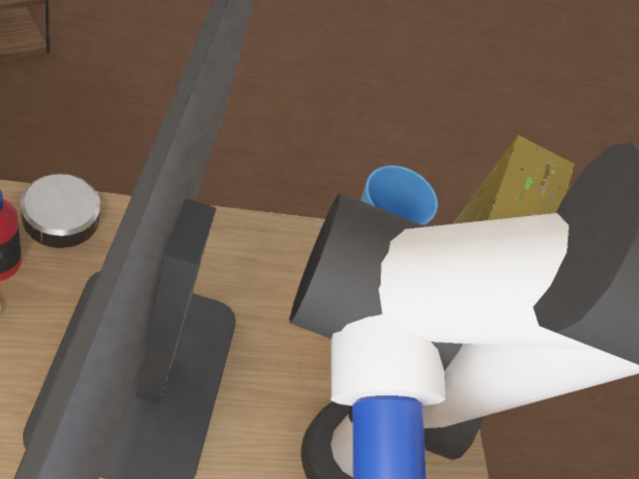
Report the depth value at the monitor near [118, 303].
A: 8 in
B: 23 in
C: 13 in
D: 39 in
C
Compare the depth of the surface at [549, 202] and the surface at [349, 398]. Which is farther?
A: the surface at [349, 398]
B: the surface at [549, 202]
B
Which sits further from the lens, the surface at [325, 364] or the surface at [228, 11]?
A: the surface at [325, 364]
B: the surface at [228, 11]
A
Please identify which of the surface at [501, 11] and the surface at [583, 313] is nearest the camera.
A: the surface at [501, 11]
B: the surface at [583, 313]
B
